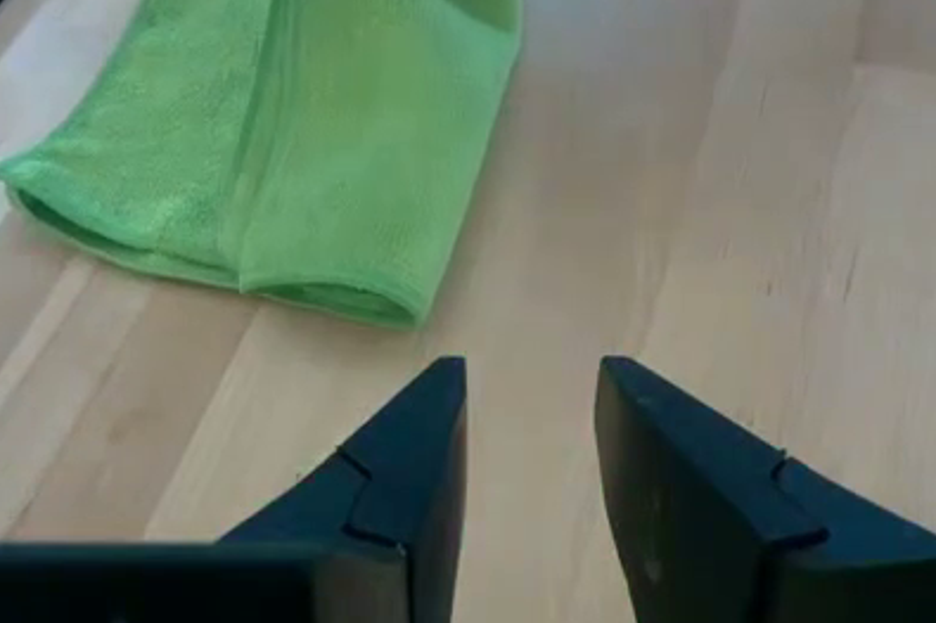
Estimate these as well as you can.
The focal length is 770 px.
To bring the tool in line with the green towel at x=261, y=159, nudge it left.
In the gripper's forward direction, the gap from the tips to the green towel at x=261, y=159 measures 21 cm.
